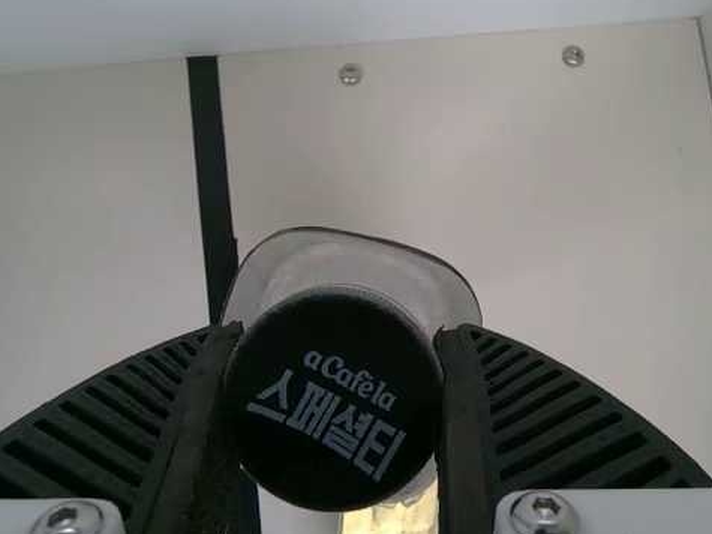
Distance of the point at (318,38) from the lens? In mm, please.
The depth of the point at (318,38) is 364 mm.
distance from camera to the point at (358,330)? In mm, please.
The point at (358,330) is at a depth of 97 mm.
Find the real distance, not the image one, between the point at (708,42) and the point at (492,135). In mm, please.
The point at (708,42) and the point at (492,135) sit about 153 mm from each other.
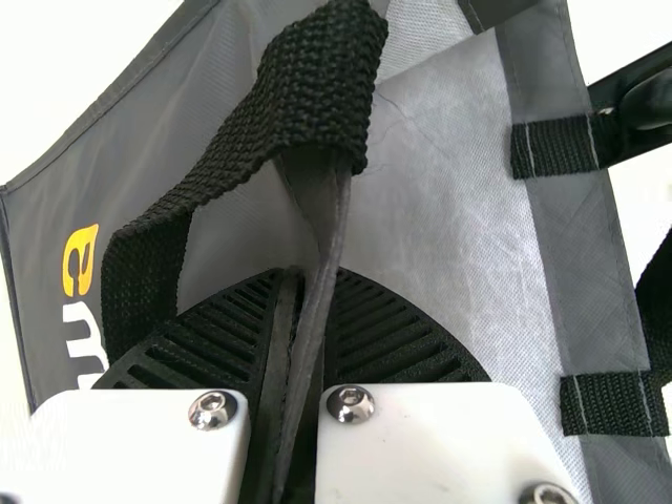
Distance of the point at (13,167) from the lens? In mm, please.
The depth of the point at (13,167) is 405 mm.
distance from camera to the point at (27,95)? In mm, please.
The point at (27,95) is at a depth of 412 mm.
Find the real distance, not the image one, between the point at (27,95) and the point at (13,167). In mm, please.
The point at (27,95) and the point at (13,167) sit about 76 mm from each other.
